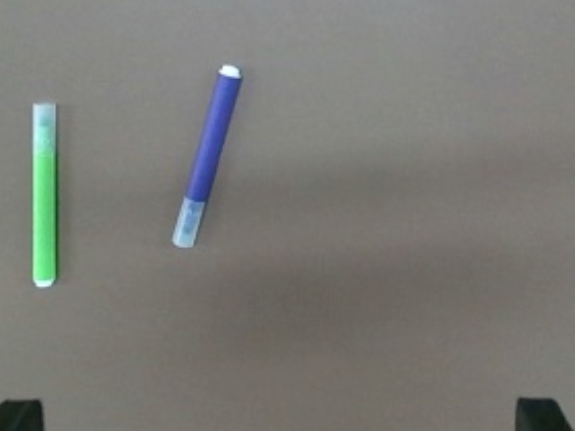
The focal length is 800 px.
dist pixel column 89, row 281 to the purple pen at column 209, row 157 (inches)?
5.1 inches.
